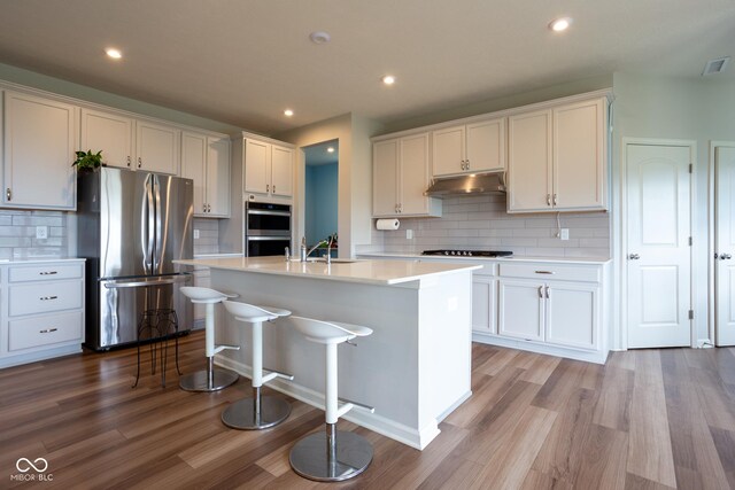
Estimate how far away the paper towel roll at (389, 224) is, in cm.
496.5
